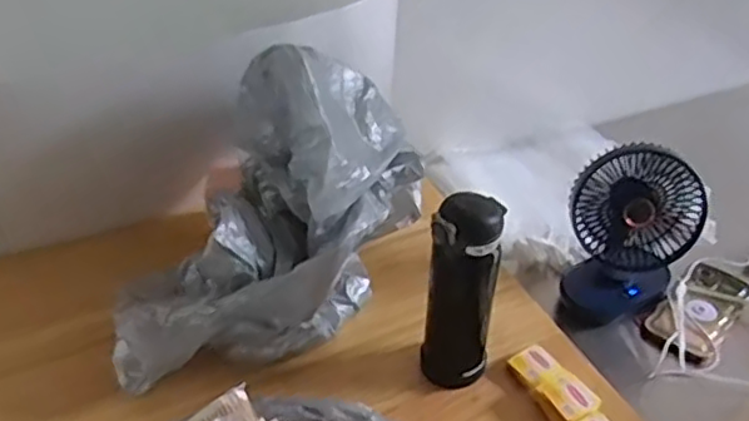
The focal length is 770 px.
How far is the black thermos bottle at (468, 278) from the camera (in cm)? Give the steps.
Endpoints: (471, 191), (446, 388)
Actual size ≈ 19.1 cm
Apparent size = √((471 - 446)² + (388 - 191)²) = 199 px
Depth = focal length × actual size / apparent size = 770 × 19.1 / 199 = 73.9 cm
